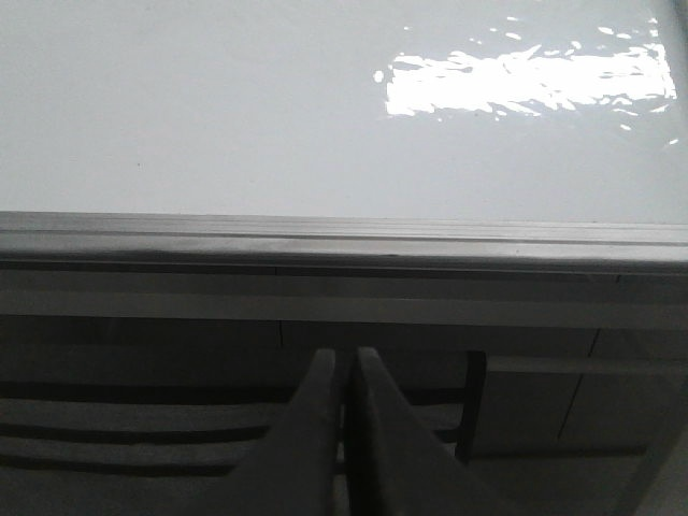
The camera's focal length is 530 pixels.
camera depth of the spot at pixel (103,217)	246 millimetres
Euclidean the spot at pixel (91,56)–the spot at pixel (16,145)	56 millimetres
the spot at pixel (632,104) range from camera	247 millimetres
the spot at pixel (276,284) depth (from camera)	250 millimetres
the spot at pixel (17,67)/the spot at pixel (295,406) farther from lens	the spot at pixel (17,67)
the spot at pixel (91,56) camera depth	260 millimetres
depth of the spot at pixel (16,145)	254 millimetres
